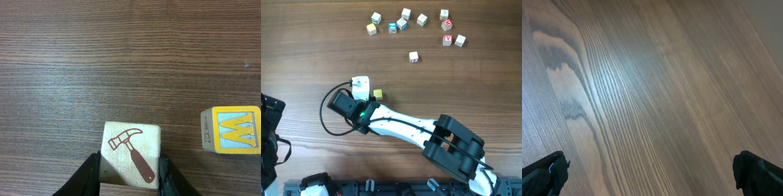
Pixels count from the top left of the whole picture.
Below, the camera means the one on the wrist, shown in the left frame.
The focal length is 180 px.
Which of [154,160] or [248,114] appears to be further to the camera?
[248,114]

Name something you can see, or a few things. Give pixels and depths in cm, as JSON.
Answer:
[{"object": "pale tan hammer cube", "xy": [132, 149], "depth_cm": 8.8}]

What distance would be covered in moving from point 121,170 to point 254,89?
0.13 metres

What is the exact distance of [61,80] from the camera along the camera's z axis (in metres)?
0.17

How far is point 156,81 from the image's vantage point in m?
0.16

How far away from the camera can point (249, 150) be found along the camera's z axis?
0.11 metres

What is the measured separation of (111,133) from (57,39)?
13.8 cm

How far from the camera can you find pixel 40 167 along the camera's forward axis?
15.6 centimetres

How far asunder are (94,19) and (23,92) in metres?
0.10

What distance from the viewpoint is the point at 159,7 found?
17.4 centimetres

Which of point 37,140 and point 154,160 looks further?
point 37,140

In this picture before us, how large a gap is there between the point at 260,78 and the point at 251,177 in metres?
0.08

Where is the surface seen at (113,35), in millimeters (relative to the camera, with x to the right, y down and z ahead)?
(-16, -62, 174)

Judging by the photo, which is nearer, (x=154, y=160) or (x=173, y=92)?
(x=154, y=160)

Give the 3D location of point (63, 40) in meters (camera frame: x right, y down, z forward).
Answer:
(-0.070, -0.060, 0.182)

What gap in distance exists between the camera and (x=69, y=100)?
16.6 centimetres

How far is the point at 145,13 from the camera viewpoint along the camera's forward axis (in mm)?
175

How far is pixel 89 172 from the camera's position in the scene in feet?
0.23
